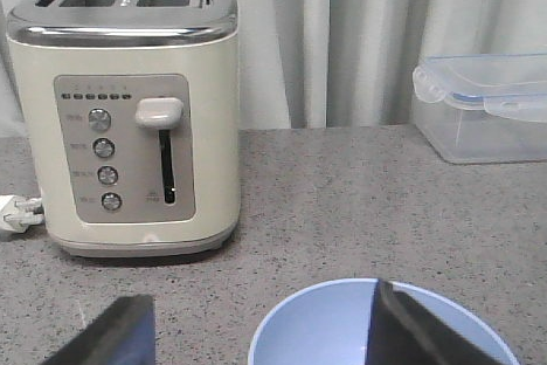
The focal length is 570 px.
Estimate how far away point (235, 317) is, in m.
0.393
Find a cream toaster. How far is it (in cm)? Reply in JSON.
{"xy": [123, 52], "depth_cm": 34.8}
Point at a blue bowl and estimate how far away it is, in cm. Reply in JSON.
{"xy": [307, 350], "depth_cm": 33.4}
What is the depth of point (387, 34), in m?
0.638
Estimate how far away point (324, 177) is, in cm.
56.5
